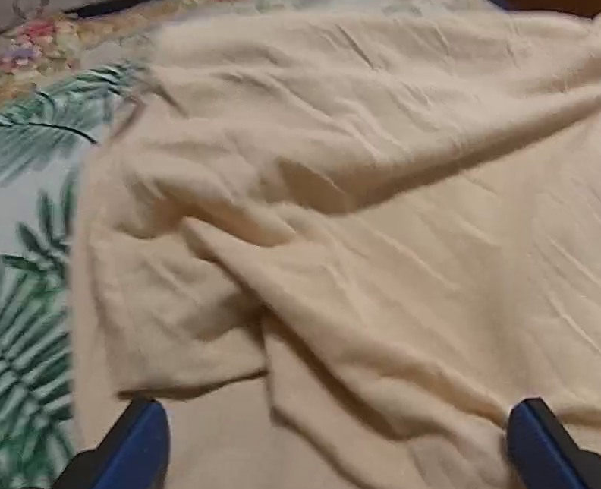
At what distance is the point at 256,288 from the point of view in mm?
136

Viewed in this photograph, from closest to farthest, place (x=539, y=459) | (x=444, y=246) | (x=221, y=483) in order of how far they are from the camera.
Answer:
(x=539, y=459) → (x=221, y=483) → (x=444, y=246)

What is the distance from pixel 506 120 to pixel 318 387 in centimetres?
15.4

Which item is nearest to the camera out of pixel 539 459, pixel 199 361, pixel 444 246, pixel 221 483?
pixel 539 459

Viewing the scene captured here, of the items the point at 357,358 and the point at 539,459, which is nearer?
the point at 539,459

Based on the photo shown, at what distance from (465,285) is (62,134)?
211 mm

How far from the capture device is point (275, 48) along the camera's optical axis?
21.2 cm

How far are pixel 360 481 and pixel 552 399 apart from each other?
61 millimetres

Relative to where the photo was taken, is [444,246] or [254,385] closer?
[254,385]

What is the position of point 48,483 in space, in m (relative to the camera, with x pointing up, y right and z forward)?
(-0.068, -0.076, 0.110)

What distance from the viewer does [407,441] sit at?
11.3 centimetres

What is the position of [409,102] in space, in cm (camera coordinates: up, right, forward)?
(6.3, 4.7, 19.5)

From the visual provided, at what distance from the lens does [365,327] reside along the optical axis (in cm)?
13.1

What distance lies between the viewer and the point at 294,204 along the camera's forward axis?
0.163m

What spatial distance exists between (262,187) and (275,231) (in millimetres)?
16

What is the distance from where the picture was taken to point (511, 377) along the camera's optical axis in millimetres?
122

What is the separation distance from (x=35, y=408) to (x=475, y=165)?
19.0 centimetres

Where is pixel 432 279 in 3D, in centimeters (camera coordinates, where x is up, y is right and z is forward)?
(-1.2, 4.4, 15.0)

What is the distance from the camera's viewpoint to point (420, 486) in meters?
0.104

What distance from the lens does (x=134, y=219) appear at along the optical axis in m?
0.152

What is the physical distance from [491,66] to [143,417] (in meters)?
0.252

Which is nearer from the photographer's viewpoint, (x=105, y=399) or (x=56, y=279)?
(x=105, y=399)

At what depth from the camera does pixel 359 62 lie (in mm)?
218
